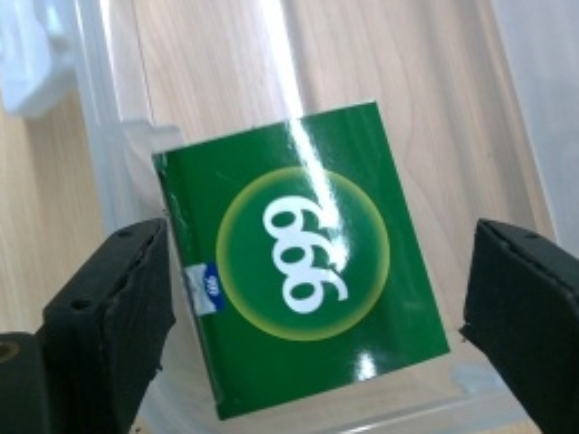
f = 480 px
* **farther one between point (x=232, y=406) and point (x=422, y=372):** point (x=422, y=372)
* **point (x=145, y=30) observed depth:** 9.2 in
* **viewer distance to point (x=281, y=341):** 5.7 in
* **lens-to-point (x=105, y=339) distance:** 2.6 in
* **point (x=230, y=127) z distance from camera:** 9.1 in
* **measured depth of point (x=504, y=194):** 9.5 in
